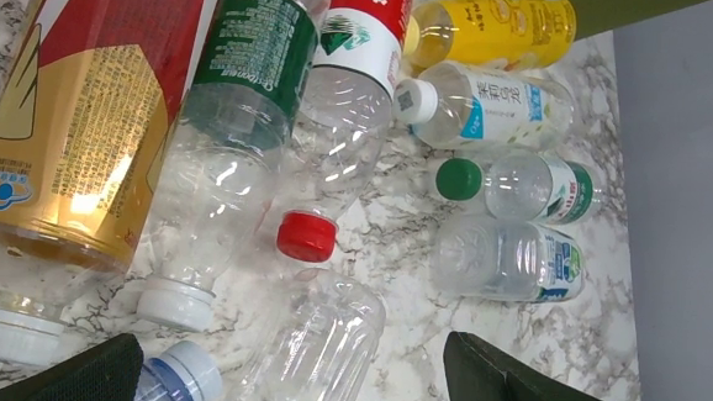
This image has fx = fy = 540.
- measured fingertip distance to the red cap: 5.8 inches
